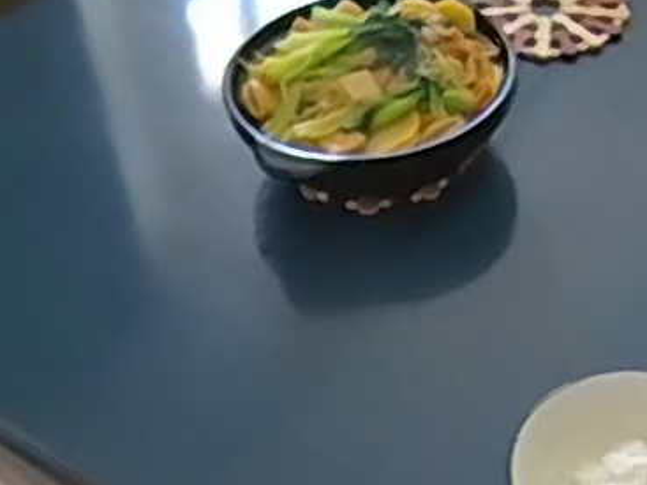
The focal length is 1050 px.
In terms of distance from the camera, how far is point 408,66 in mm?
866

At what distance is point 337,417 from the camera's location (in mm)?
923

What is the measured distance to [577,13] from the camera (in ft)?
3.401

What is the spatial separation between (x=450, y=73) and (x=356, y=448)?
331 mm

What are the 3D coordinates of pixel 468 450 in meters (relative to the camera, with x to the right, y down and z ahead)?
(0.131, 0.187, 0.930)

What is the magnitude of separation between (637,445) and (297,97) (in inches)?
16.30

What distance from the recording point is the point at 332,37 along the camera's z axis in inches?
34.99

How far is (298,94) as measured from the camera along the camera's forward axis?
34.27 inches

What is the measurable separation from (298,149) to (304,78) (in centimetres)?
8.4

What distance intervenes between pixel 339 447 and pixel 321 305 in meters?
0.126

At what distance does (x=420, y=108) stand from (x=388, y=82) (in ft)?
0.130

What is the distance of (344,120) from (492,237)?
202 mm

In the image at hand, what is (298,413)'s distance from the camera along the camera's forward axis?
36.91 inches

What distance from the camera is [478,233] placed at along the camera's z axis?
0.950 m

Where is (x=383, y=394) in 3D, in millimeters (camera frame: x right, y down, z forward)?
(53, 132, 910)

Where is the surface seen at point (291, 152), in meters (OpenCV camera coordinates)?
(-0.023, -0.068, 0.824)

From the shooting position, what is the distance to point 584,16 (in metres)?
1.034

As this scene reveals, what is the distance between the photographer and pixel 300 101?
2.837ft
